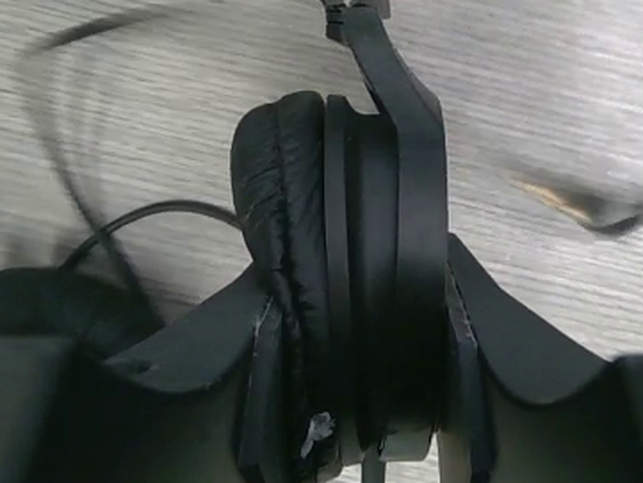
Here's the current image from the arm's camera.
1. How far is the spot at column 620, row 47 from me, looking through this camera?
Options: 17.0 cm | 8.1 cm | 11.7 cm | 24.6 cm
17.0 cm
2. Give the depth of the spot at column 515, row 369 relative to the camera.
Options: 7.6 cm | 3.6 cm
7.6 cm
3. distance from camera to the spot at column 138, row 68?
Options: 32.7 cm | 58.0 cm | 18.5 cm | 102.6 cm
18.5 cm
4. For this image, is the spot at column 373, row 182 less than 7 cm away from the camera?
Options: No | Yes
No
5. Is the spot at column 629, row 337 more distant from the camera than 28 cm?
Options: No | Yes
No
